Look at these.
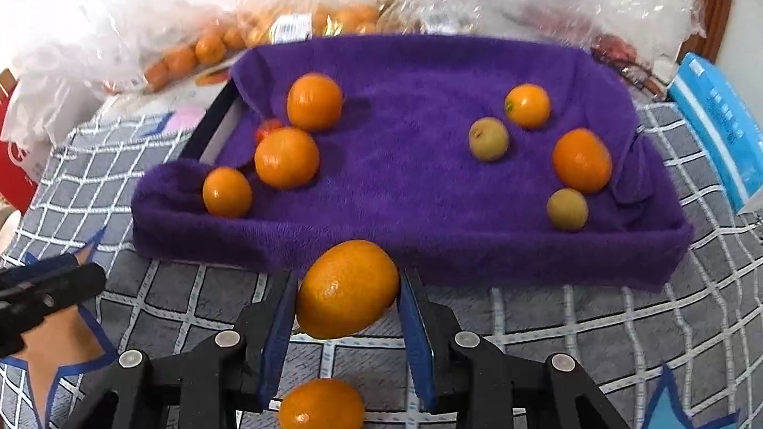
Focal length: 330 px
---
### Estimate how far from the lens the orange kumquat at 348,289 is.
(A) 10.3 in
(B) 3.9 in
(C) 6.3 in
(B) 3.9 in

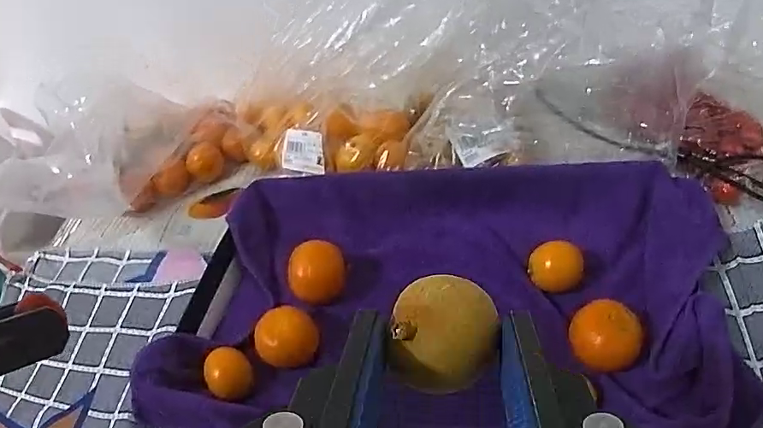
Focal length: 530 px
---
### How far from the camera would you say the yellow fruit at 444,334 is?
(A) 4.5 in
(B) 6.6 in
(A) 4.5 in

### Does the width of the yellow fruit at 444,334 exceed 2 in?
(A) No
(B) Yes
(A) No

